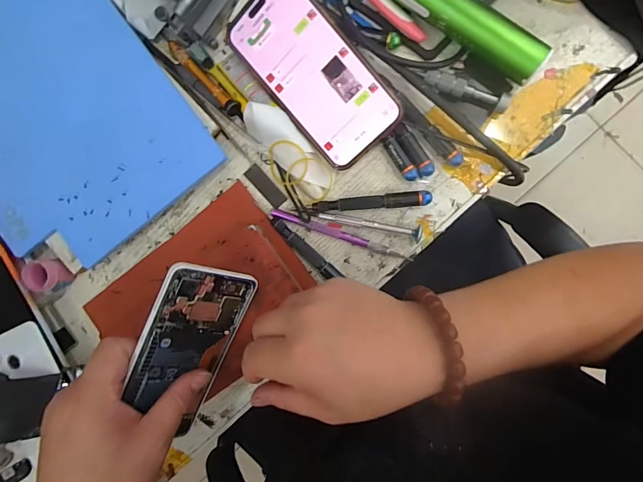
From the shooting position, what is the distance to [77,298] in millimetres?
397

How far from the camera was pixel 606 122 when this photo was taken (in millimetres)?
1060

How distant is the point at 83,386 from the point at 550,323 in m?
0.319

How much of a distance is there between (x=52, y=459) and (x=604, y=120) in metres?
1.332

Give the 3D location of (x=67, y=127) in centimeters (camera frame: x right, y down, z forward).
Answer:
(-27.9, -12.5, 42.7)

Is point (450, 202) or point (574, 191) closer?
point (450, 202)

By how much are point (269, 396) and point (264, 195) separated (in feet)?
0.588

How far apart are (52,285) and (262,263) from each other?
21.1 cm

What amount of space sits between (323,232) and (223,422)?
8.33 inches

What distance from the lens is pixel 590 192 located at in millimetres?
1098

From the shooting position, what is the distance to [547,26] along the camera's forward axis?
0.339 metres

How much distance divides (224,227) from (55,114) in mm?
236

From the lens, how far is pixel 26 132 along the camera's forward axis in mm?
403

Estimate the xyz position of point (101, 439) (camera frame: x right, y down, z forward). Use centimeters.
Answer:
(-14.4, 13.0, 25.5)

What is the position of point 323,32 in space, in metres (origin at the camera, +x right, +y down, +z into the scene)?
(0.002, -0.174, 0.325)

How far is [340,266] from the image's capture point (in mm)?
363

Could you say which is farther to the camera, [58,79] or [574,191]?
[574,191]

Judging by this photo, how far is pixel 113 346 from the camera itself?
0.281 metres

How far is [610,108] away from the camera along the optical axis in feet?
3.445

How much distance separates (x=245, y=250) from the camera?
0.336m

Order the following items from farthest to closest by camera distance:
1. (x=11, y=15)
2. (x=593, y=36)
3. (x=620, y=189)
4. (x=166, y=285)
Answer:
(x=620, y=189)
(x=11, y=15)
(x=593, y=36)
(x=166, y=285)

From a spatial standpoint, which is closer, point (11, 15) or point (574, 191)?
point (11, 15)

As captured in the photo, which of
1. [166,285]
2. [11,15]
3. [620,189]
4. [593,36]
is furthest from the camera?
[620,189]
